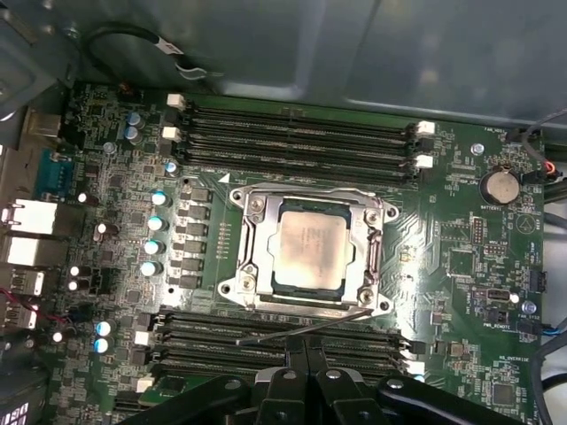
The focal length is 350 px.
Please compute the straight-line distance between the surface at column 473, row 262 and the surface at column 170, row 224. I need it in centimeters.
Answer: 18.4 centimeters.
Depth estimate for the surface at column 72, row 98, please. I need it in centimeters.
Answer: 21.8 centimeters.
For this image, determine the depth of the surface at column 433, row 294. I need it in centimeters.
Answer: 20.9 centimeters.
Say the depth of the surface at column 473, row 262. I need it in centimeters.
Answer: 21.2 centimeters.
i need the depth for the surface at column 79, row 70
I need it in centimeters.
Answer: 20.3 centimeters.
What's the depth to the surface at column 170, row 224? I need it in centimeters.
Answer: 21.1 centimeters.
